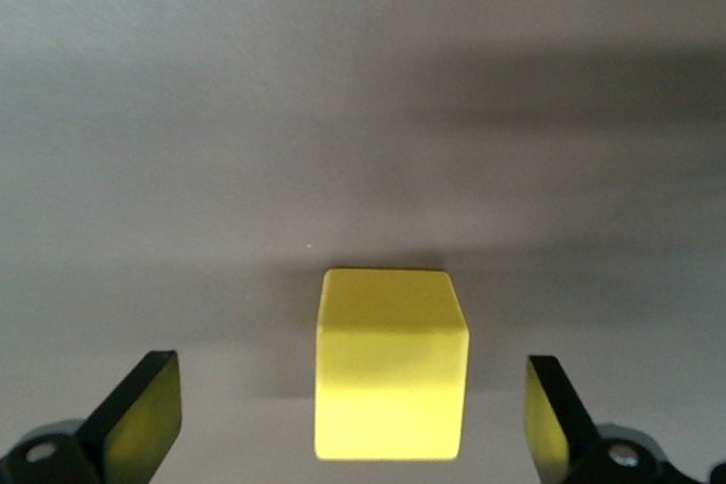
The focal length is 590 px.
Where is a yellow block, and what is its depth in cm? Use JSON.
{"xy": [391, 342], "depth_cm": 19.2}
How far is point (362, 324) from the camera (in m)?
0.194
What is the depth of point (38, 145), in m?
0.222
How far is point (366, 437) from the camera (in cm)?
19.8
